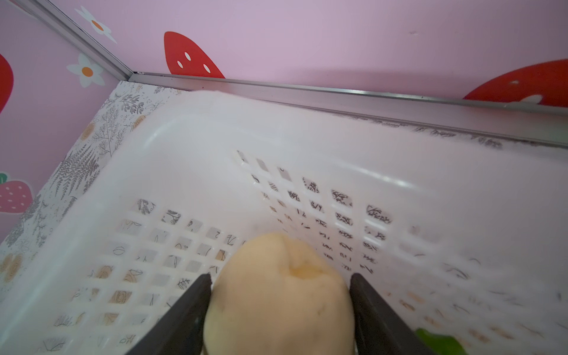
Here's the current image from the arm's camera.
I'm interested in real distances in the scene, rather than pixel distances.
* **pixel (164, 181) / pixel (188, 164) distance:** 1.4 cm
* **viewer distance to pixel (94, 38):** 41.6 cm
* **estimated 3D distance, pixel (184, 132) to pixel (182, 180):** 2.5 cm
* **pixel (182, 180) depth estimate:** 9.9 cm
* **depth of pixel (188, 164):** 9.5 cm
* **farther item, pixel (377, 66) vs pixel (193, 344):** Pixel (377, 66)
